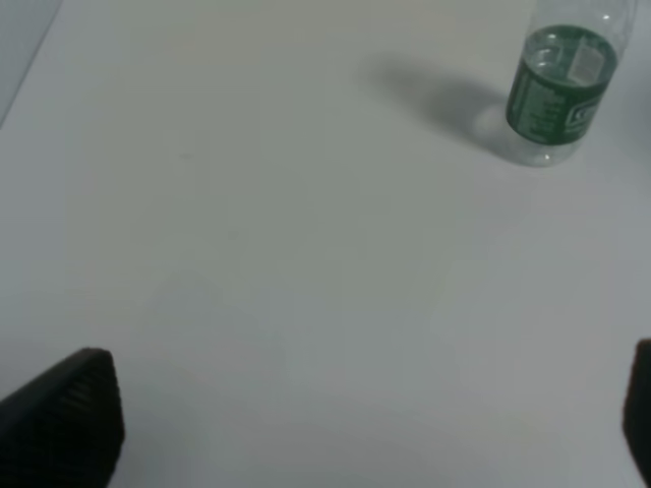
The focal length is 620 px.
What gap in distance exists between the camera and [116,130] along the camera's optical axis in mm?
483

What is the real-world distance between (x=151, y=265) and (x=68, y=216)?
7.7 cm

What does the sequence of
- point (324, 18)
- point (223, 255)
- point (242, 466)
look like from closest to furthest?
1. point (242, 466)
2. point (223, 255)
3. point (324, 18)

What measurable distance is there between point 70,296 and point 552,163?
339 mm

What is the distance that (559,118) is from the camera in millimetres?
406

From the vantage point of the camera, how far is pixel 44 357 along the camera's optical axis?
1.189 feet

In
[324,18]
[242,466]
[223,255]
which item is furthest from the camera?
[324,18]

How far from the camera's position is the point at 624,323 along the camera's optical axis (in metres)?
0.373

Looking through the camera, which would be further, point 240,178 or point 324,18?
point 324,18

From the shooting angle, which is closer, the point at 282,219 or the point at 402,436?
the point at 402,436

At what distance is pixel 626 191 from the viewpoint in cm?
43.7

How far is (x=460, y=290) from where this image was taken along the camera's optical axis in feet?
1.275

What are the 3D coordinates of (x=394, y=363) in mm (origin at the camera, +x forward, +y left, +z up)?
(358, -40, -71)

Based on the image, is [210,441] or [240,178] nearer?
[210,441]

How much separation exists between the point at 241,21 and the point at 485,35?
217 millimetres

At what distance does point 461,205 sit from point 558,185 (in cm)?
7.3

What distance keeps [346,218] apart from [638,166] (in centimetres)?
21.7

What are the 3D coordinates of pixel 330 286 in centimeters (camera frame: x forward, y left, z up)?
(39.2, -0.4, -2.9)

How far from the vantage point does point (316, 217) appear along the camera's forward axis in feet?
1.401

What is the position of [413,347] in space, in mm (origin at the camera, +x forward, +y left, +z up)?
(364, -52, -63)

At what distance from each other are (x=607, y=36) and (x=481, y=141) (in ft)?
0.384

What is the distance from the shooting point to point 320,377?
0.352 meters

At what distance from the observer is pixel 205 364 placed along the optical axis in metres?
0.359
